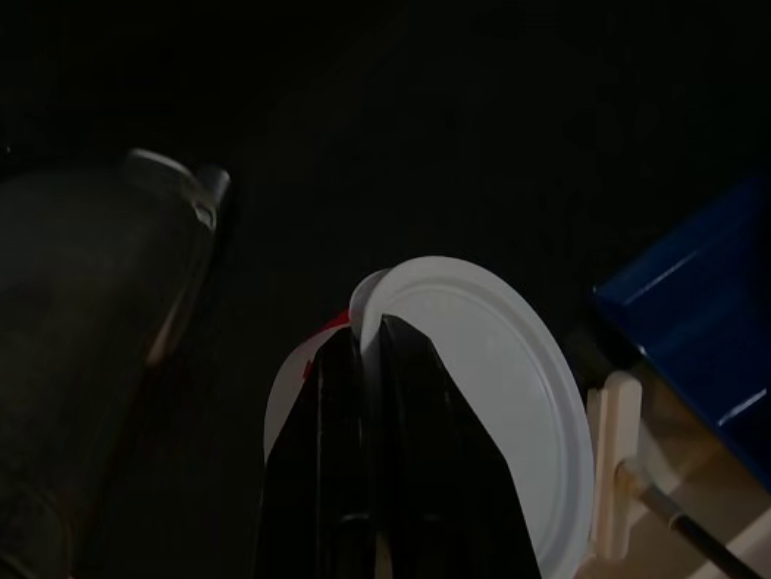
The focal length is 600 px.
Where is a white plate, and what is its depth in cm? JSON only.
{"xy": [491, 379], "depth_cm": 13.7}
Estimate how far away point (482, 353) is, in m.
0.138
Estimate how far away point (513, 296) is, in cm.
14.2
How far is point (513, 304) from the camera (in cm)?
14.1
